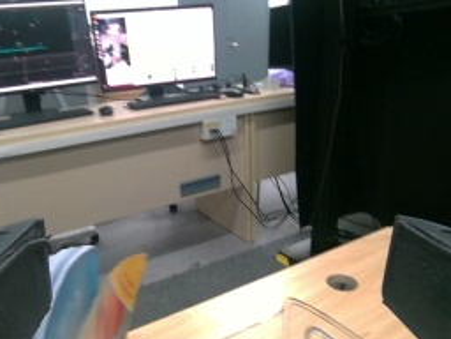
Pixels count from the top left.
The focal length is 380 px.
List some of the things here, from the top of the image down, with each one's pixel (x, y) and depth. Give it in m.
computer monitor: [280, 41], 2.243 m
computer monitor: [155, 48], 1.859 m
black keyboard: [150, 103], 1.797 m

